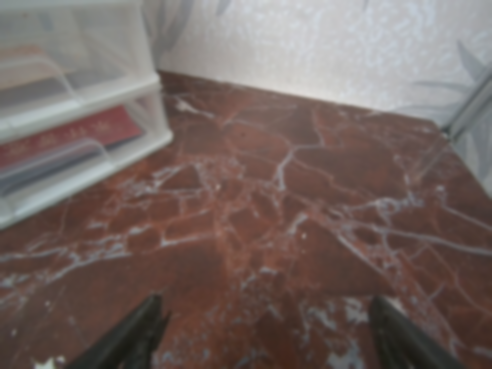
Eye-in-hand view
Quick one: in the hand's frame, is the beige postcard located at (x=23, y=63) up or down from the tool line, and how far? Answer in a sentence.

I'd say 0.094 metres up.

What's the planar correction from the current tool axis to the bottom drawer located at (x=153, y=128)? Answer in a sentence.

You'd go 0.133 metres to the left and 0.034 metres up.

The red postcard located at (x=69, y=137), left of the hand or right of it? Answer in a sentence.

For the red postcard located at (x=69, y=137), it's left.

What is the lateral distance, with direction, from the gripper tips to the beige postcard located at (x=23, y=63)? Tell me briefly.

0.169 metres to the left, roughly.

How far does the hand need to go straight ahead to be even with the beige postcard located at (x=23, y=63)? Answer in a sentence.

The beige postcard located at (x=23, y=63) is 0.100 metres ahead.

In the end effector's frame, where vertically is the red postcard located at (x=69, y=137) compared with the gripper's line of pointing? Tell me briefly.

Around 0.041 metres up, I think.

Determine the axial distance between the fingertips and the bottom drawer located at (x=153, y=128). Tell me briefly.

0.186 metres or so.

